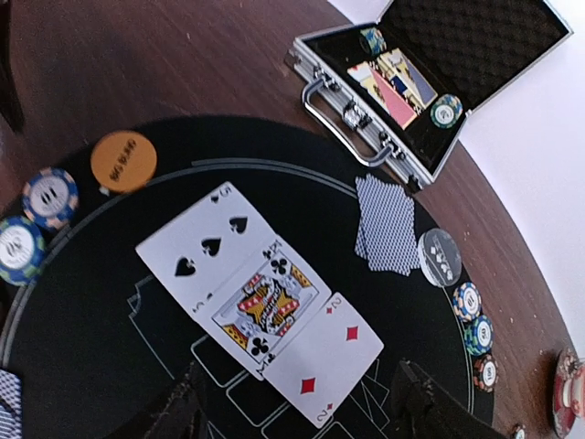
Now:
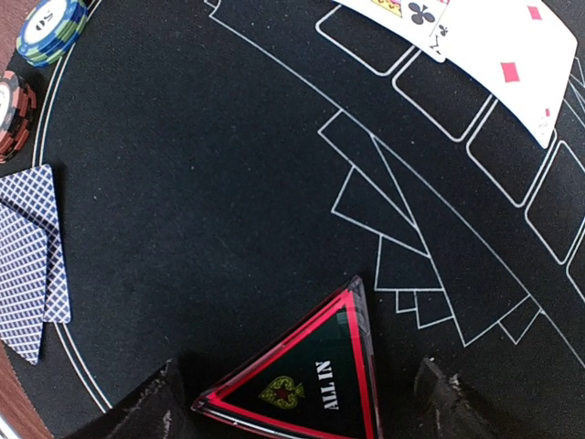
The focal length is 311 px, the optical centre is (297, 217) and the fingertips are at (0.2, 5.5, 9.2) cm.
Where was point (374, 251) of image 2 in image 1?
out of view
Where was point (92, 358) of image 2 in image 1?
out of view
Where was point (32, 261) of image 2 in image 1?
out of view
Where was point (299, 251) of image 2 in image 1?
out of view
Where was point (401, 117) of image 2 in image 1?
[226, 412]
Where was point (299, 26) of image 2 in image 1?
[180, 344]
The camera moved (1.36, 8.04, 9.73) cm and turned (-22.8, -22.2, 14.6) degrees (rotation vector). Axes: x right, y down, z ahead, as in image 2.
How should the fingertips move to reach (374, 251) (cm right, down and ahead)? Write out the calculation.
In image 1: out of view, so can't triangulate
Depth by eye ≈ 9.6 cm
Right of the camera = (x - centre x) * depth / focal length = (374 - 297) * 9.6 / 311 = 2.4 cm
Down from the camera = (y - centre y) * depth / focal length = (251 - 217) * 9.6 / 311 = 1.0 cm
From the fingertips = (right, down, depth) - fingertips = (2.4, 1.0, 9.6) - (0.2, 5.5, 9.2) = (2.2, -4.5, 0.4) cm
Between the fingers? no
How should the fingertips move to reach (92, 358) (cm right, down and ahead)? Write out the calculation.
In image 1: out of view, so can't triangulate
Depth by eye ≈ 9.3 cm
Right of the camera ≈ -7.9 cm
Down from the camera ≈ 5.4 cm
From the fingertips = (right, down, depth) - fingertips = (-7.9, 5.4, 9.3) - (0.2, 5.5, 9.2) = (-8.1, -0.1, 0.1) cm
Between the fingers? no
